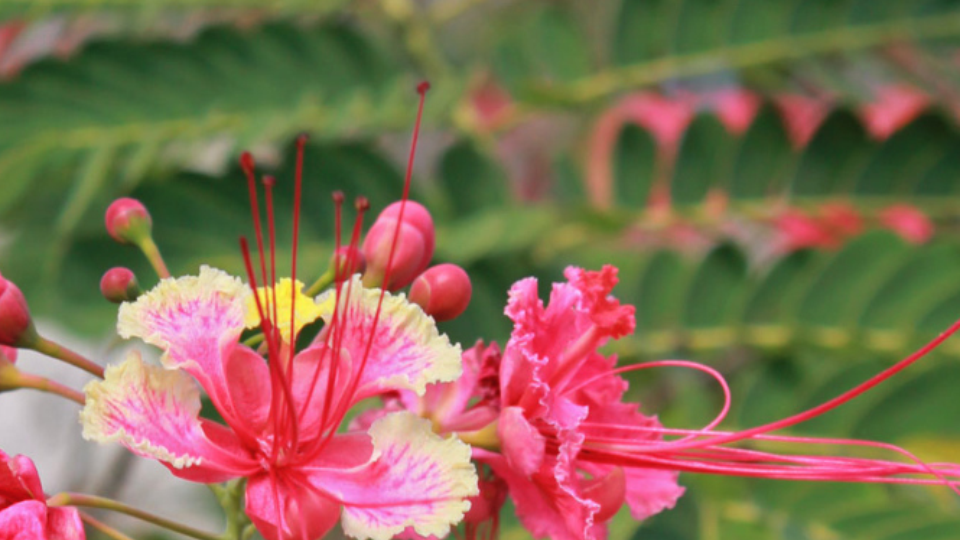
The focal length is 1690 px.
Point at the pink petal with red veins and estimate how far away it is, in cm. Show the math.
Location: (160, 422)
Edge pixels: (91, 381), (250, 472)
Size in the image = sqrt((250 - 91)^2 + (472 - 381)^2) = 183 px
Real size: about 2.2 cm
Depth = focal length * real size / size in the image = 1690 * 2.2 / 183 = 20.3 cm
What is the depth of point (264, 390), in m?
0.210
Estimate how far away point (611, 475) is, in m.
0.208
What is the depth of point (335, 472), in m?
0.204
